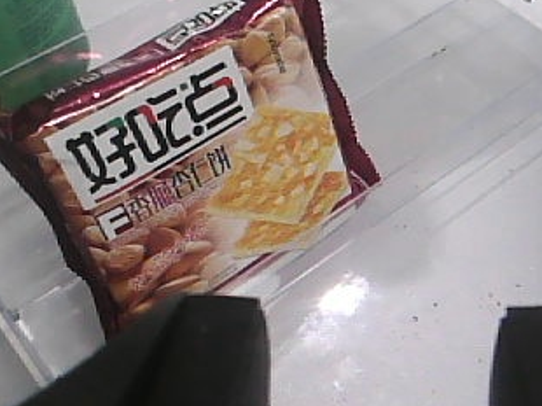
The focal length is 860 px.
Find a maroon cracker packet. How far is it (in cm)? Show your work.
Location: (198, 160)
Endpoints: (54, 234), (336, 85)
Size in pixels = √((336 − 54)² + (234 − 85)²) = 319 px
Real size ≈ 13.8 cm
Depth = focal length × real size ÷ size in pixels = 860 × 13.8 ÷ 319 = 37.2 cm
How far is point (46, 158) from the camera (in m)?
0.319
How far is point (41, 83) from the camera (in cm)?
34.1
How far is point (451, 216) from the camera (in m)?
0.447
